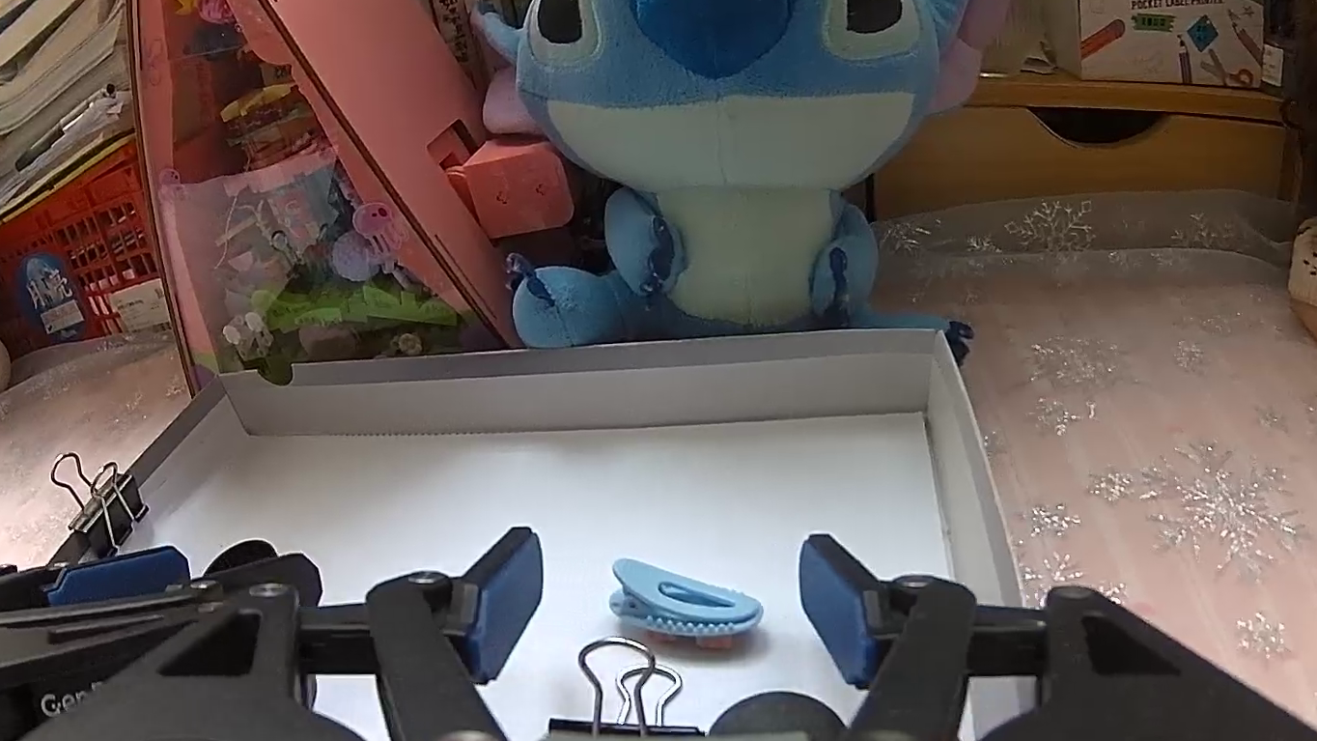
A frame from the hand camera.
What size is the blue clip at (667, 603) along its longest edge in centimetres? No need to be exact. 4 cm or so.
